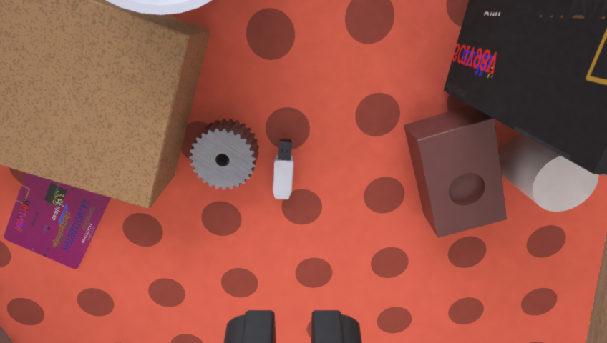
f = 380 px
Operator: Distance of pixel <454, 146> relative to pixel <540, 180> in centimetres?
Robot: 5
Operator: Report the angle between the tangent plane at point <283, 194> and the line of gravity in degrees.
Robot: 78
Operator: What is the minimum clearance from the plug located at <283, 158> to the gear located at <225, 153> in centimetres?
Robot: 1
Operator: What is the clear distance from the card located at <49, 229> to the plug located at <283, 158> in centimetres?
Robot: 10
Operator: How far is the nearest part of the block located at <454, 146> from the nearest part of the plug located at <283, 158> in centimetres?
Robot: 7
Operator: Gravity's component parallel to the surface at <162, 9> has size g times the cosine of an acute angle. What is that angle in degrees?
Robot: 90
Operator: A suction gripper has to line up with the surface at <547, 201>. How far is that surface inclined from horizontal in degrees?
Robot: 0
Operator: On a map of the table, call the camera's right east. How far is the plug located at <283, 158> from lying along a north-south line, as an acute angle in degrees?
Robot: 6
